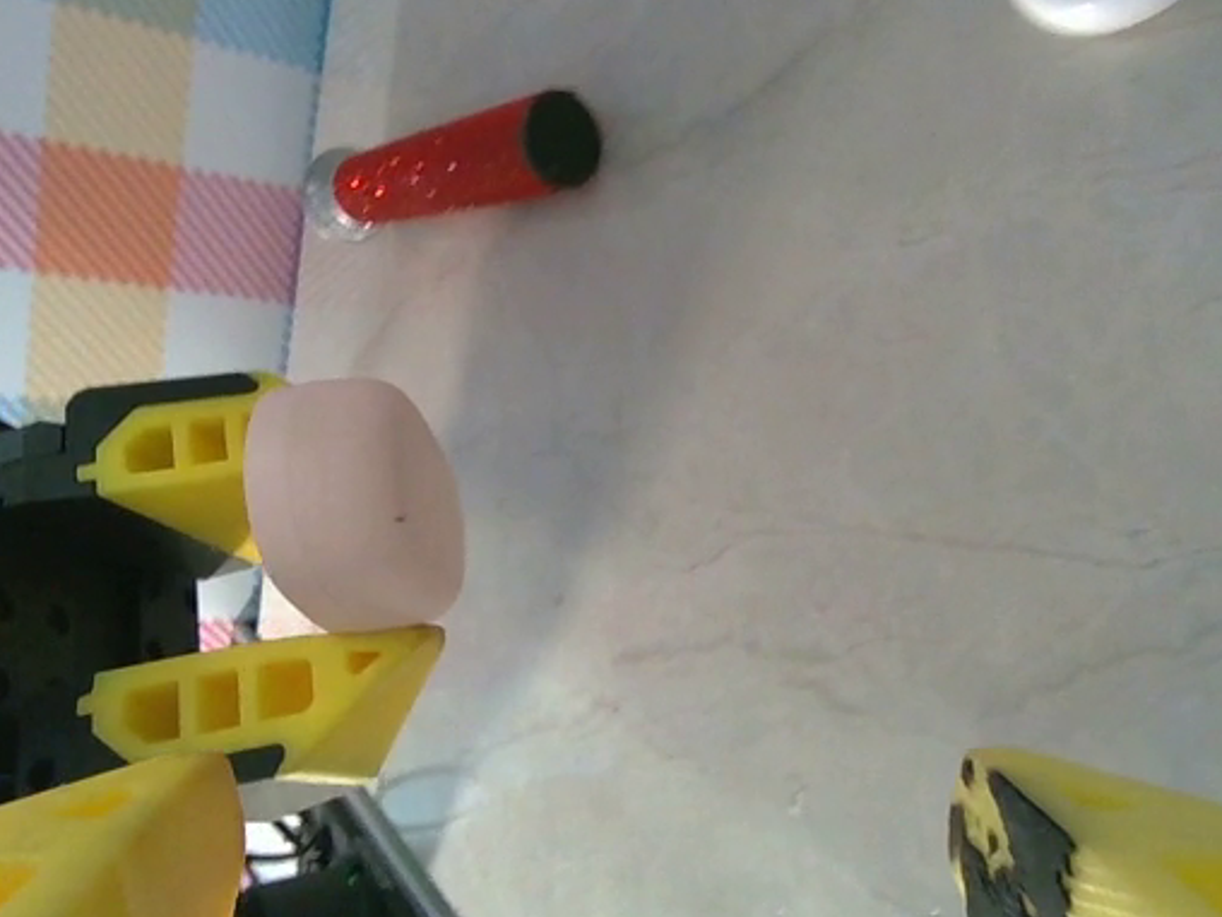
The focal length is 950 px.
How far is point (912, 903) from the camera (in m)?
0.250
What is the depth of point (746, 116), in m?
0.313
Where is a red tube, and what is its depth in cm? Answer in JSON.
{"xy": [523, 150], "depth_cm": 35.8}
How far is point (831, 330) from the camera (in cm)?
28.1
